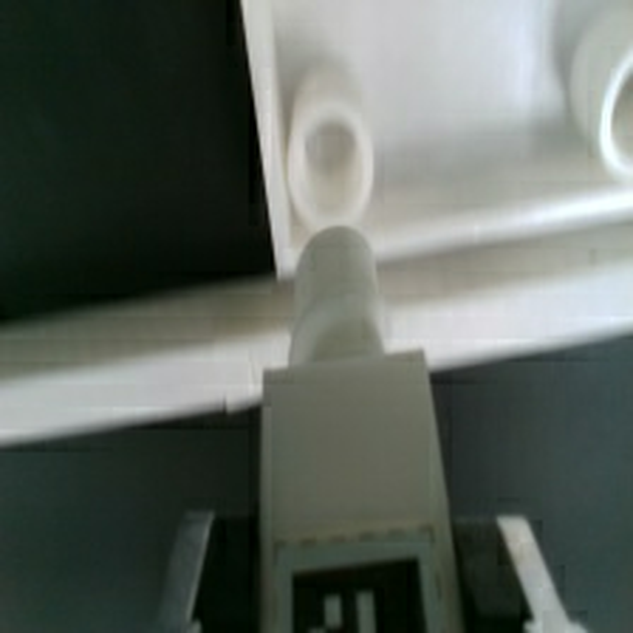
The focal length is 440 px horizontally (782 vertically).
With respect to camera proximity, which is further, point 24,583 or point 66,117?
point 24,583

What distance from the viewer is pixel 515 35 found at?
0.587 feet

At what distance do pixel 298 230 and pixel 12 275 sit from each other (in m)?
0.150

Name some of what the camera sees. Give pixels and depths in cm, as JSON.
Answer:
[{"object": "tagged leg", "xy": [346, 425], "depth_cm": 7.9}]

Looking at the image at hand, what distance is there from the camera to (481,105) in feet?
0.617

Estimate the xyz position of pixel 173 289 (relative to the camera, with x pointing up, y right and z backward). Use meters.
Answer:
(0.006, -0.074, -0.224)

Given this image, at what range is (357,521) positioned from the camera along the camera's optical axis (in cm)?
7.3

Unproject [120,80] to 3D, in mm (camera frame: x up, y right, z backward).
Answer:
(55, -85, -191)

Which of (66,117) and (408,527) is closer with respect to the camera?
(408,527)

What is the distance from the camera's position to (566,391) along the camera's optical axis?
0.795 feet

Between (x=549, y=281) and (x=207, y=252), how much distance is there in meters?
0.155

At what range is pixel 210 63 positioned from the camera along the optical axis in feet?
0.615

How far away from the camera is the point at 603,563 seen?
289 mm

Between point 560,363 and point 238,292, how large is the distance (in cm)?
16.9

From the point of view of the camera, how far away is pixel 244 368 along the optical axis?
0.207 m

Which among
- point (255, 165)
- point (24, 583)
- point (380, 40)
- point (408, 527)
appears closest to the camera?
point (408, 527)

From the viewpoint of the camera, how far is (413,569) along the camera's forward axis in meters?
0.070

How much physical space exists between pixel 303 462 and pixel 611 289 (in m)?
0.171
